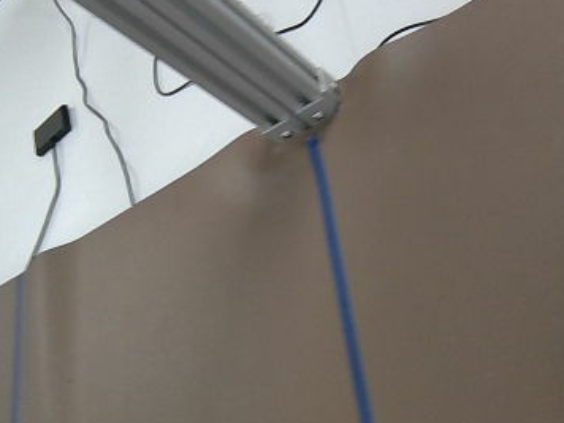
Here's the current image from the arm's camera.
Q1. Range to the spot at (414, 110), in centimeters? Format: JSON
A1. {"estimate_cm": 54.7}

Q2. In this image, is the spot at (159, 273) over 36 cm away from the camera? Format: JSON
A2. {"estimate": true}

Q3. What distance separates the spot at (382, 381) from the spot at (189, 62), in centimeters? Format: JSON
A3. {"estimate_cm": 26.0}

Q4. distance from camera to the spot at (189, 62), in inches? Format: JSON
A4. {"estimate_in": 20.7}

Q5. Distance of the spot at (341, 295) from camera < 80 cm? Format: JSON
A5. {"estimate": true}

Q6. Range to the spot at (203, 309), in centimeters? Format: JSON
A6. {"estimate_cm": 59.7}

